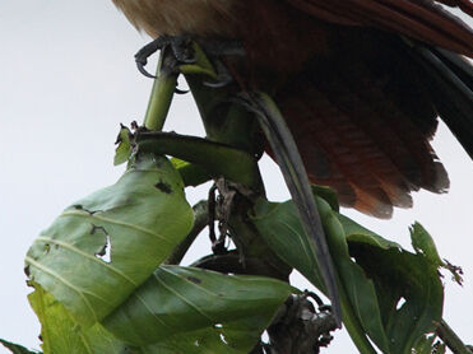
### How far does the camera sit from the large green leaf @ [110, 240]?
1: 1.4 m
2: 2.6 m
1

